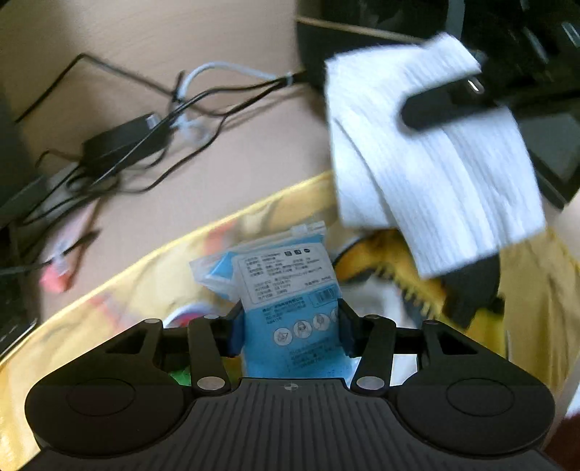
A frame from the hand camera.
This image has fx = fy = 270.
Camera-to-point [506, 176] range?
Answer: I'd say 97 mm.
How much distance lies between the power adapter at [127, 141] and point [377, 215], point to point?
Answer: The distance is about 302 mm.
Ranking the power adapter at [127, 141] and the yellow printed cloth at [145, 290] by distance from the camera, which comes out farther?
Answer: It's the power adapter.
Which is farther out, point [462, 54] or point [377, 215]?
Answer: It would be point [377, 215].
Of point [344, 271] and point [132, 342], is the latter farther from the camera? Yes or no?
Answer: No
